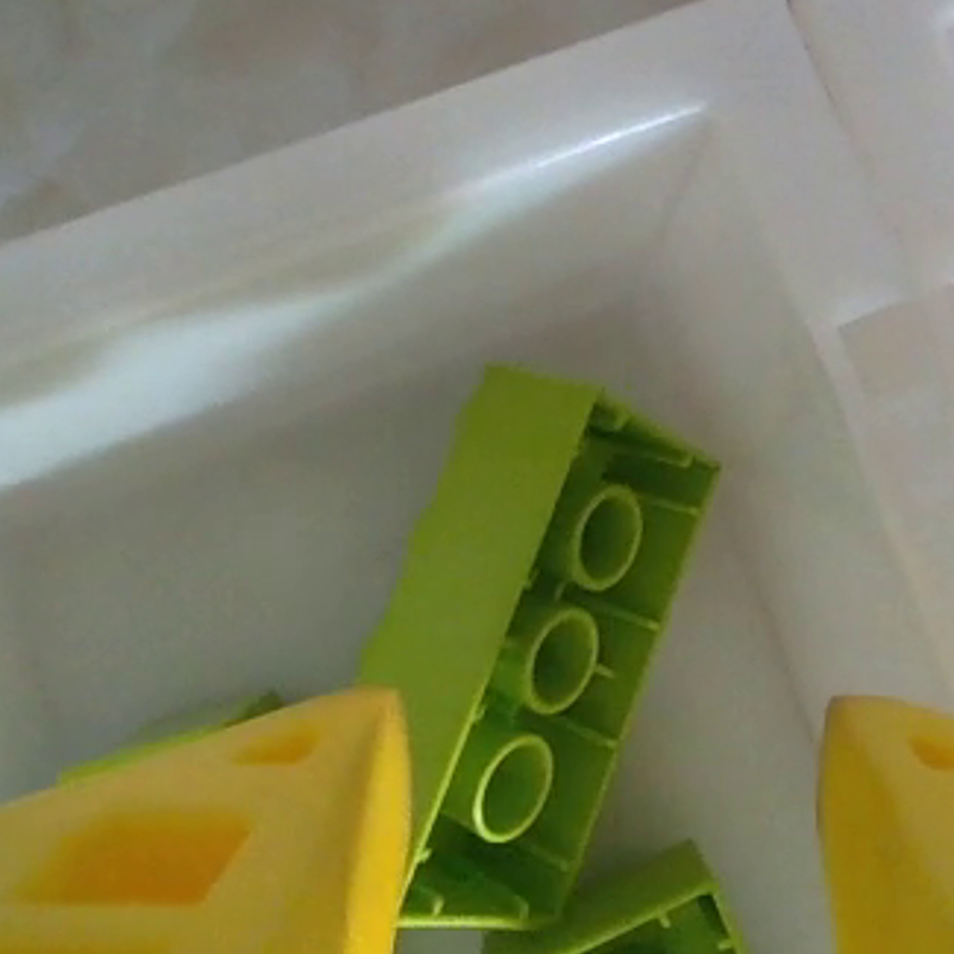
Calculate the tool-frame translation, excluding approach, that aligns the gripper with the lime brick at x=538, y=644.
left by 0.9 centimetres; down by 2.2 centimetres
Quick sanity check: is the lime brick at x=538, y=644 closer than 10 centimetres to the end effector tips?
yes
